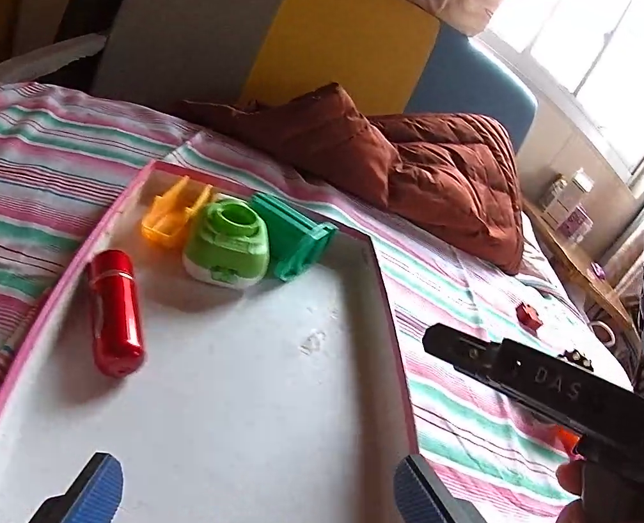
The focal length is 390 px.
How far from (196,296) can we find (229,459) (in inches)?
4.07

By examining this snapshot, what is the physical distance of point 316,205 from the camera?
15.74 inches

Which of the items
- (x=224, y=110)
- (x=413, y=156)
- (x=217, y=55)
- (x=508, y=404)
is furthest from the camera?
(x=217, y=55)

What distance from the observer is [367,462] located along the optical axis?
7.61 inches

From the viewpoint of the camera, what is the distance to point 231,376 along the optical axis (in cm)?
19.5

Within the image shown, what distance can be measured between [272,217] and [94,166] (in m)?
0.168

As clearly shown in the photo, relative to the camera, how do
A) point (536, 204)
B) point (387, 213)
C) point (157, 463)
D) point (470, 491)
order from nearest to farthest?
point (157, 463), point (470, 491), point (387, 213), point (536, 204)

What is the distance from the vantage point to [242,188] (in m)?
0.300

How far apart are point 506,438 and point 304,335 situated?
200 millimetres

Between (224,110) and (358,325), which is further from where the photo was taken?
(224,110)

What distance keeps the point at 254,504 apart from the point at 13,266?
0.197 meters

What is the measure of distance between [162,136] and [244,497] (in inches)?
14.26

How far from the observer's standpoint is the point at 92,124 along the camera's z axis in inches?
13.84

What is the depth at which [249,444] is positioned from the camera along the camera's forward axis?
0.558 feet

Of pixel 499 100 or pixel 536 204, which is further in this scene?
pixel 536 204

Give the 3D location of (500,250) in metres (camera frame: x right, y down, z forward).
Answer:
(0.273, -0.028, 0.558)

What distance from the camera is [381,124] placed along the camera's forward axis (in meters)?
0.711

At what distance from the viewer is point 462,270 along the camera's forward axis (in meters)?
0.481

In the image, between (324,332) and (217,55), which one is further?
(217,55)

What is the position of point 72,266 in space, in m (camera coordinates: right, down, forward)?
(-0.121, -0.003, 0.166)

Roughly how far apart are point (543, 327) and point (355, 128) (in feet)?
1.280

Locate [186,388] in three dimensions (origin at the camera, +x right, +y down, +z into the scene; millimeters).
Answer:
(-66, 62, 177)

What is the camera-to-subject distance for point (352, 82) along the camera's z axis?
908 millimetres
